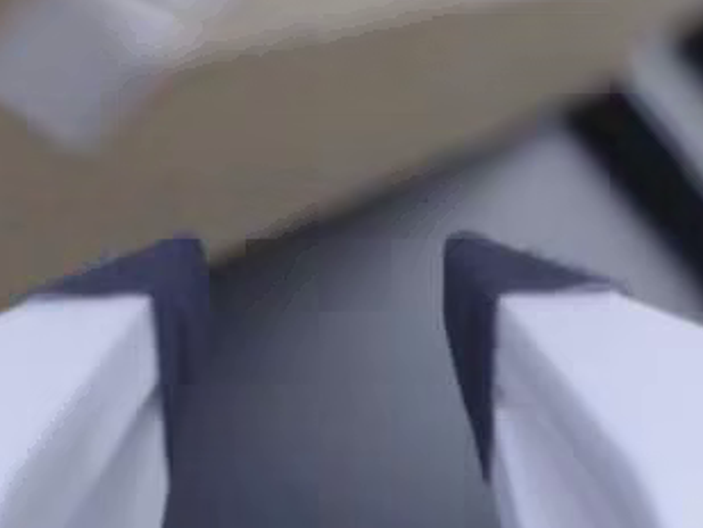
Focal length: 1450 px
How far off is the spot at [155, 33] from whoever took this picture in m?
0.211
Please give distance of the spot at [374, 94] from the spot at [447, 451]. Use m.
0.129
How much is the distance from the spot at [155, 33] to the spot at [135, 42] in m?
0.005
